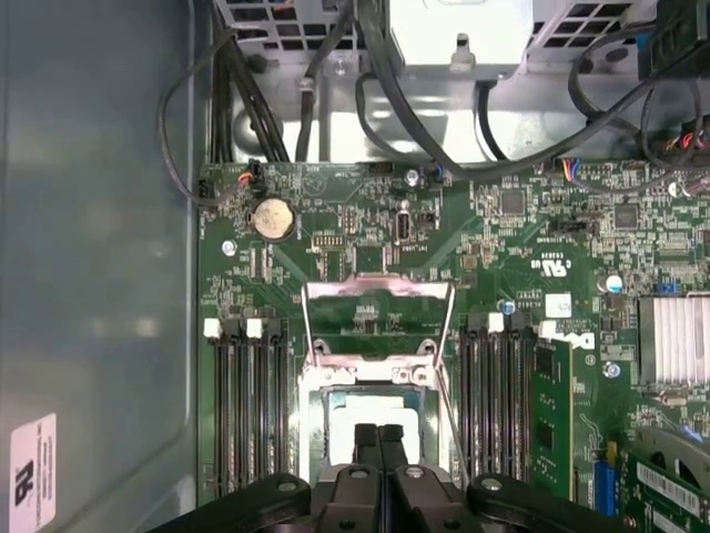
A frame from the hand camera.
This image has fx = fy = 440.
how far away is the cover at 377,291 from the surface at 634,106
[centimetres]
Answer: Roughly 16 cm in a straight line.
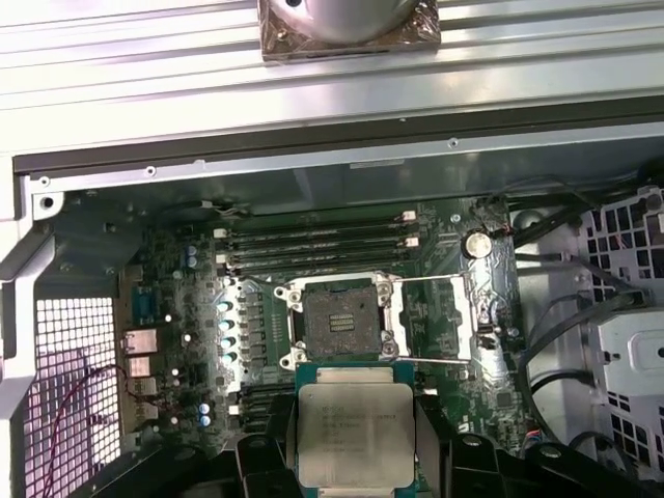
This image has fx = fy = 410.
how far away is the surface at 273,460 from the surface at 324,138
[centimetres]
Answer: Roughly 13 cm in a straight line.
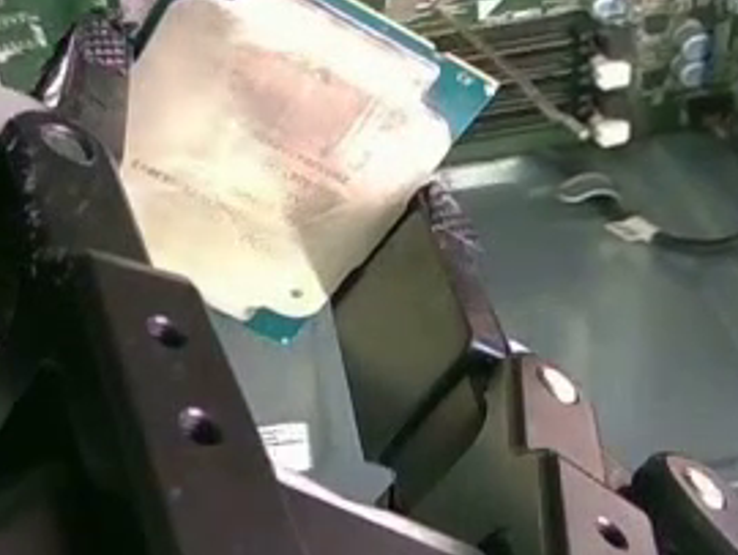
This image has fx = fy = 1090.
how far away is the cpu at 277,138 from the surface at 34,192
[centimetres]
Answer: Roughly 5 cm in a straight line.
